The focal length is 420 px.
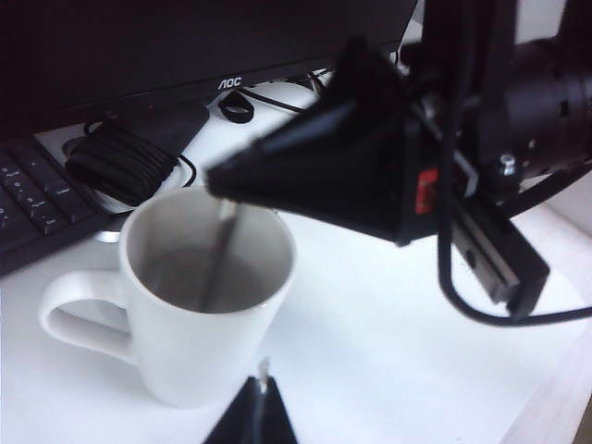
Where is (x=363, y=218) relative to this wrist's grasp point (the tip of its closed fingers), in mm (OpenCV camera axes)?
(33, -40, 76)

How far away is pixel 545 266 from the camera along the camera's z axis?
0.12 meters

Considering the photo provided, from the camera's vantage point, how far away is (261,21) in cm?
34.0

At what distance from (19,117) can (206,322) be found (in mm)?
190

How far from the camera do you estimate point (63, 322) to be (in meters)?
0.22

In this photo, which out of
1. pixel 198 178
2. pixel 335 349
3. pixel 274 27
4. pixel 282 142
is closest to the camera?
pixel 282 142

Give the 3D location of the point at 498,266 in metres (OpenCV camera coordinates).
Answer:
(0.058, 0.013, 0.125)

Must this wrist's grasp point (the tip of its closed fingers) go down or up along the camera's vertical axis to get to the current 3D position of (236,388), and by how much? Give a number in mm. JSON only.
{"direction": "down", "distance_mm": 72}

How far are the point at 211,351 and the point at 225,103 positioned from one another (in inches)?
13.69

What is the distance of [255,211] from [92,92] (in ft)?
0.49

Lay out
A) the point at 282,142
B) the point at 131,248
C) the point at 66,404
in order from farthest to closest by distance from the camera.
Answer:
1. the point at 66,404
2. the point at 131,248
3. the point at 282,142

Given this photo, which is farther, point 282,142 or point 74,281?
point 74,281

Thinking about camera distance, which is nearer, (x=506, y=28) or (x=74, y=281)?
(x=506, y=28)

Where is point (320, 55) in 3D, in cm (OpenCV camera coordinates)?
(1.7, -16.9, 42.3)

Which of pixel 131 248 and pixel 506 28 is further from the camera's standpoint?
pixel 131 248

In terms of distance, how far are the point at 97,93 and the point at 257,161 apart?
0.596ft

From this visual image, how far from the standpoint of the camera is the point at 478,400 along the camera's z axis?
327 millimetres

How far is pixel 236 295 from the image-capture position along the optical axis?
0.26 meters

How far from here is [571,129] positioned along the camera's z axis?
15.6cm

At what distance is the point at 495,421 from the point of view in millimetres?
320

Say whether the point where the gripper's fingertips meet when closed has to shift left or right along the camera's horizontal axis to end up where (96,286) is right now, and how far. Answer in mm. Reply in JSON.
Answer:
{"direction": "left", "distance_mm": 88}

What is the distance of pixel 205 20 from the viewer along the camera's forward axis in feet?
0.99

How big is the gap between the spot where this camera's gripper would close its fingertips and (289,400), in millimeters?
207

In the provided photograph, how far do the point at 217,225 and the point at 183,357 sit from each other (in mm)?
71

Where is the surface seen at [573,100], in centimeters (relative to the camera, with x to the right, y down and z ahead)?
(9.9, -4.5, 15.4)

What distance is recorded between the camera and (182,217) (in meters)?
0.22

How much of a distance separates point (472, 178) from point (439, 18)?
2.29 inches
